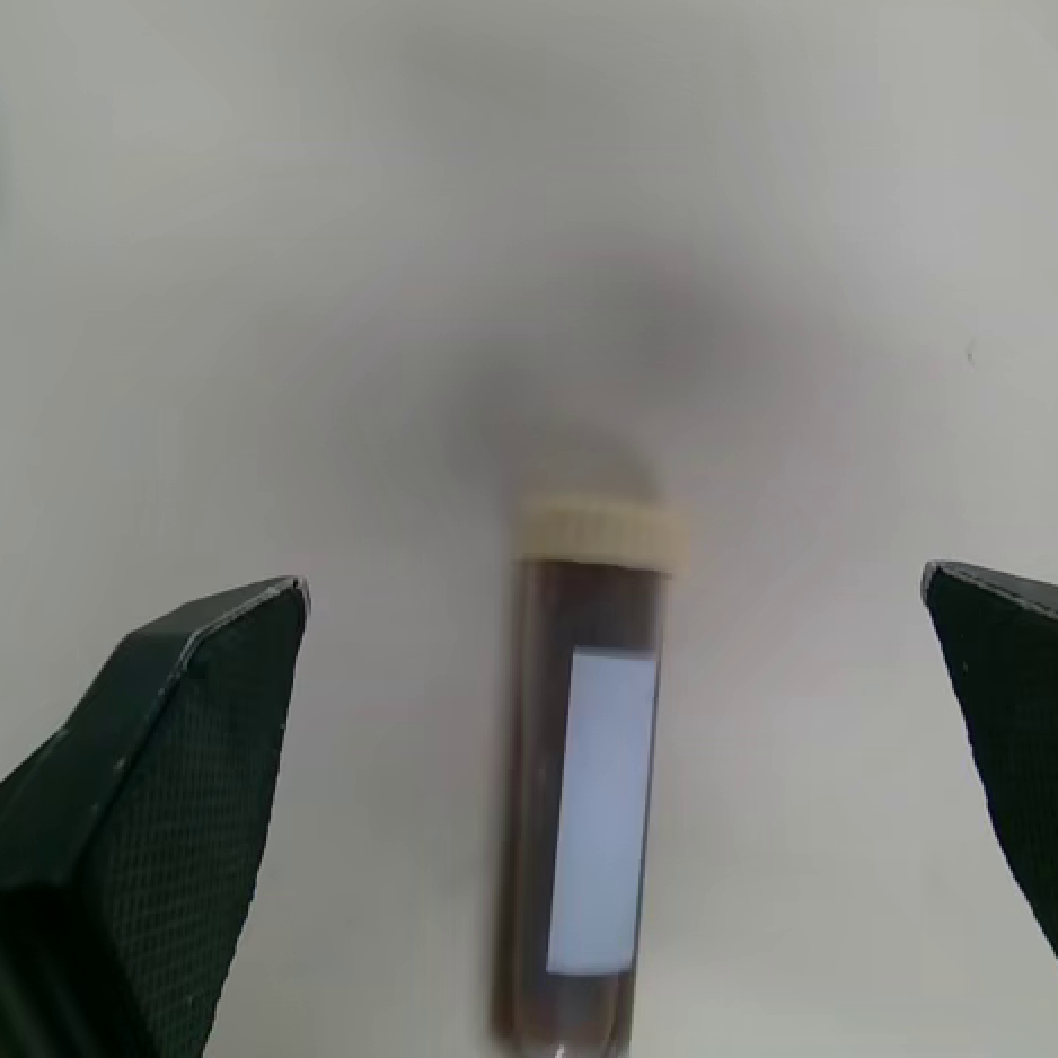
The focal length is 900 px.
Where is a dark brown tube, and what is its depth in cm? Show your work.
Position in the image: (592, 788)
Endpoints: (519, 773), (647, 786)
Apparent size = sqrt((647 - 519)**2 + (786 - 773)**2) = 129 px
Real size ~ 2.3 cm
Distance = focal length * real size / apparent size = 900 * 2.3 / 129 = 16.0 cm
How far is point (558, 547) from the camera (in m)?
0.165
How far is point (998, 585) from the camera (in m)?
0.087
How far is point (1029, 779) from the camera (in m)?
0.080
